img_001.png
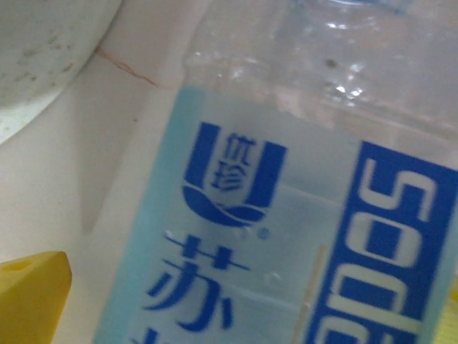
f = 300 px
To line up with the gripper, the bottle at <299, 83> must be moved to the left in this image.
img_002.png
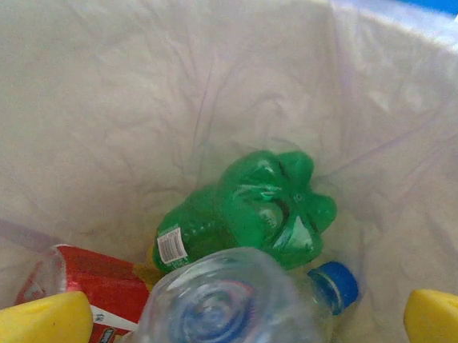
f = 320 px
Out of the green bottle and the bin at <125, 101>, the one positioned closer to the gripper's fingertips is the green bottle.
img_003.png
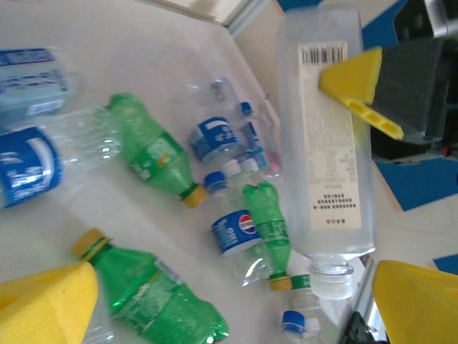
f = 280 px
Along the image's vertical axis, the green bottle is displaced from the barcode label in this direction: down.
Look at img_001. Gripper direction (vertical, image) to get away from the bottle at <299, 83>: down.
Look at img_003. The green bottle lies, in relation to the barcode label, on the left side of it in the image.
